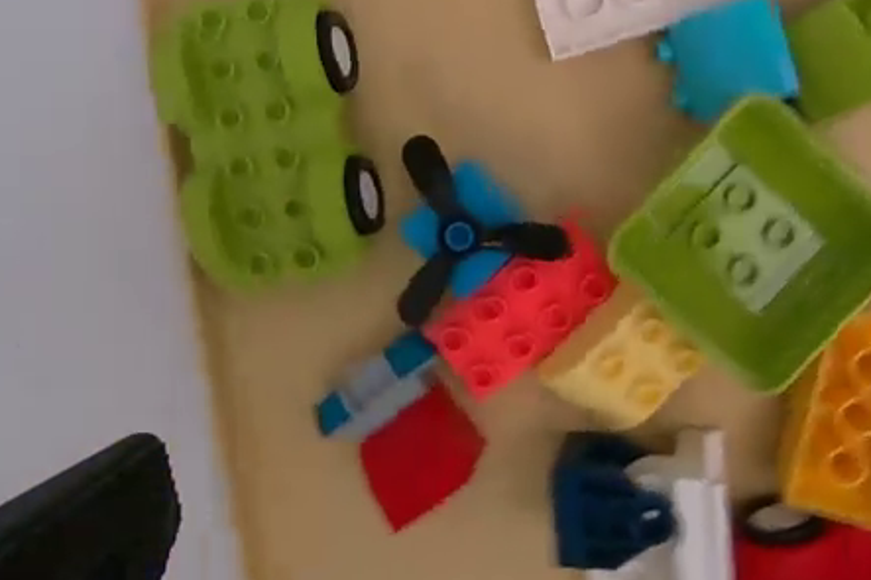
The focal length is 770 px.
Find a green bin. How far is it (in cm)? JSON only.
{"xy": [695, 307], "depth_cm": 23.1}
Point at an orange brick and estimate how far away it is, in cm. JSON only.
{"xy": [856, 417], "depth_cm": 24.4}
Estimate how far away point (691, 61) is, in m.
0.240
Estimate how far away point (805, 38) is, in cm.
23.4
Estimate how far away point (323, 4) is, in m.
0.257
